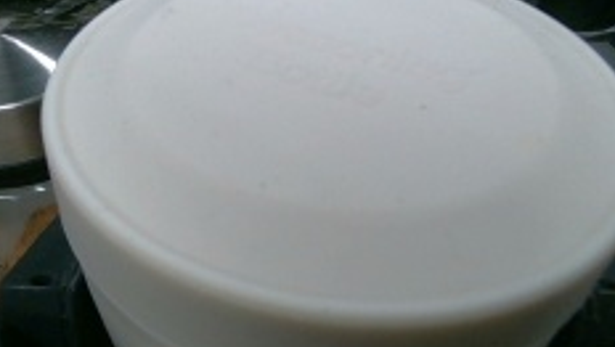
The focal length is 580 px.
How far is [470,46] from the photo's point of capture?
0.217 feet

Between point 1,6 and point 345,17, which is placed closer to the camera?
point 345,17

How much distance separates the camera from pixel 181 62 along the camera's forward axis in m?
0.060

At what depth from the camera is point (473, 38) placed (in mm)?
67

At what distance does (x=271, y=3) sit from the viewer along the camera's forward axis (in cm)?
6.8

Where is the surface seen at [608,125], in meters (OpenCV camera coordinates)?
(0.030, -0.005, 0.060)

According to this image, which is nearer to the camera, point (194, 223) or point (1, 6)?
point (194, 223)

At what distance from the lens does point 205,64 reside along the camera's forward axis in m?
0.060

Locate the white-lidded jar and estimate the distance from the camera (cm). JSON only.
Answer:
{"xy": [343, 226], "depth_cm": 4.8}

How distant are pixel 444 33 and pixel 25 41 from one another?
70mm

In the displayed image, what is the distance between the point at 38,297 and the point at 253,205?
3.4 centimetres

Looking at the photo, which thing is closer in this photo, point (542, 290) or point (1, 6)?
point (542, 290)

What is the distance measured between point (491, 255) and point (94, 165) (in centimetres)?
3.5

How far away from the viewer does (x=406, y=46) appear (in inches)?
2.56

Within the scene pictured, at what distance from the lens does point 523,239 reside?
0.050m

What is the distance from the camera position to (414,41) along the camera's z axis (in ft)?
0.216

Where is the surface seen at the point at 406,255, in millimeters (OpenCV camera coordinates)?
(8, 7, 47)
